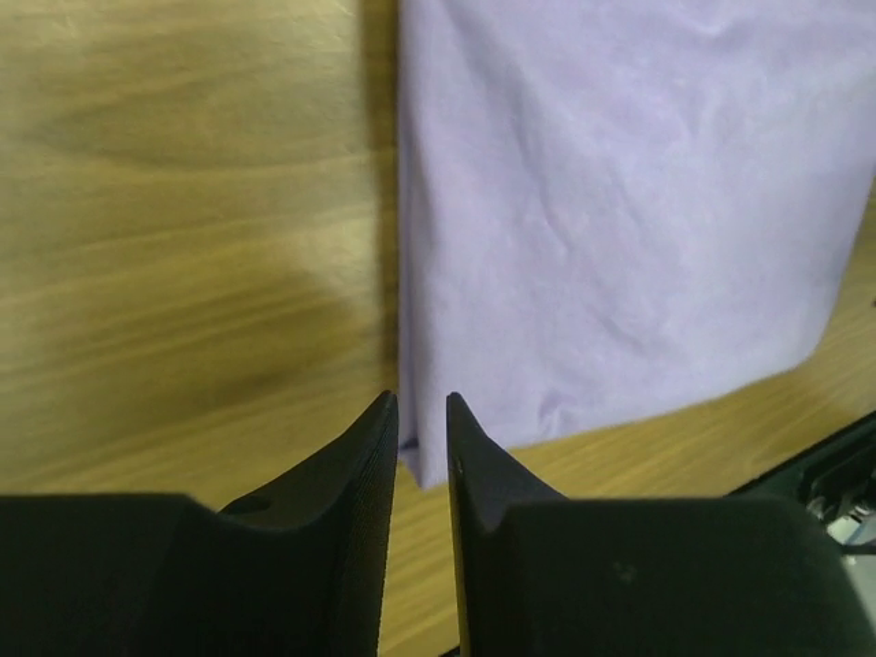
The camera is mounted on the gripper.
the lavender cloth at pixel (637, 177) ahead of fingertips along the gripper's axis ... 0.081 m
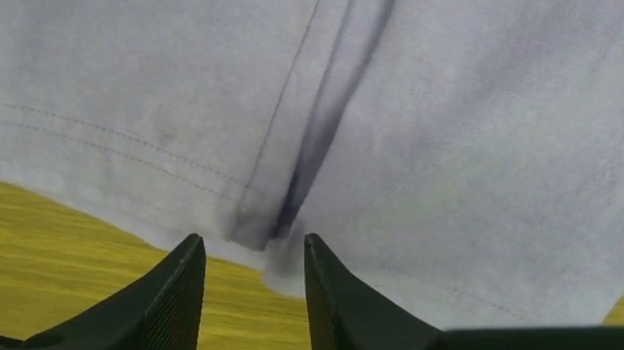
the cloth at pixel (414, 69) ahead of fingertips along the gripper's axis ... 0.036 m
